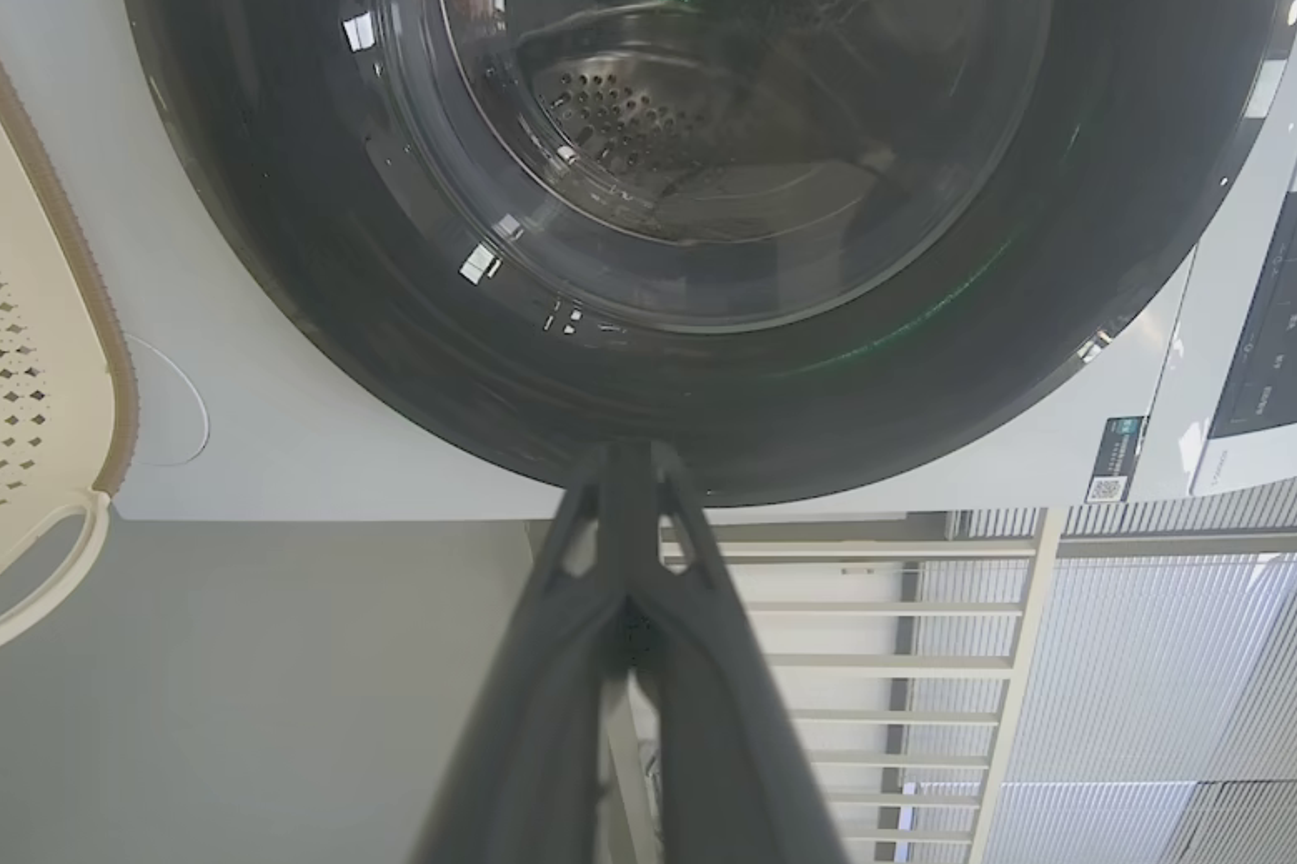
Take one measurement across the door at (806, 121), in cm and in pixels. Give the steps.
Physical span ~ 44.0 cm
Endpoints: (162, 121), (1249, 121)
Span in pixels = 1249 - 162 = 1087 px
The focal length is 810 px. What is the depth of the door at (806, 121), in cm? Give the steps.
Depth = focal length * physical span / span in pixels = 810 * 44.0 / 1087 = 32.8 cm
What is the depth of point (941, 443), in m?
0.395
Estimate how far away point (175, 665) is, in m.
0.615
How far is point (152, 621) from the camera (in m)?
0.596
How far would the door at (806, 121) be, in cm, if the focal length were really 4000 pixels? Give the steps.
Depth = focal length * physical span / span in pixels = 4000 * 44.0 / 1087 = 161.9 cm
